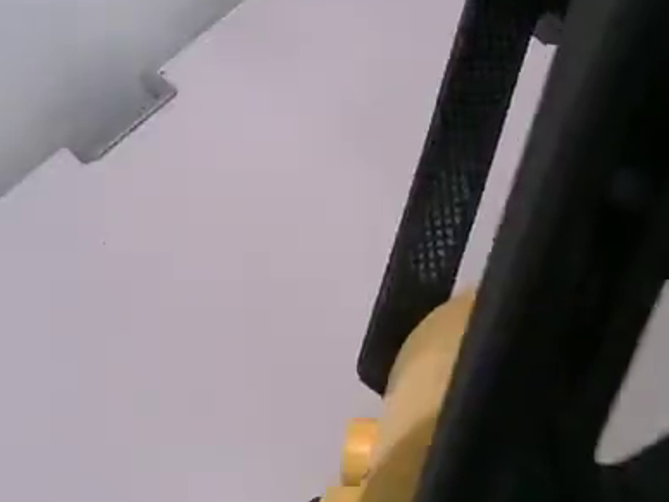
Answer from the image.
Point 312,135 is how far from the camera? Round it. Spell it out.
Thirty-four centimetres

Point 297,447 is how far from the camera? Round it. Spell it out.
Twenty-five centimetres

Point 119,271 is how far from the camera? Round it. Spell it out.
Thirty-three centimetres

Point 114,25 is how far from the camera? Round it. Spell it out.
Forty-one centimetres

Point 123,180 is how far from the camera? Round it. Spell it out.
Thirty-seven centimetres

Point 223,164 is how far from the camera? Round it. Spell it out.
Thirty-five centimetres

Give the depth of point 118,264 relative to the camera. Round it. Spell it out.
Thirty-four centimetres

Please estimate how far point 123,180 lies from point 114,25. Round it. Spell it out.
Ten centimetres

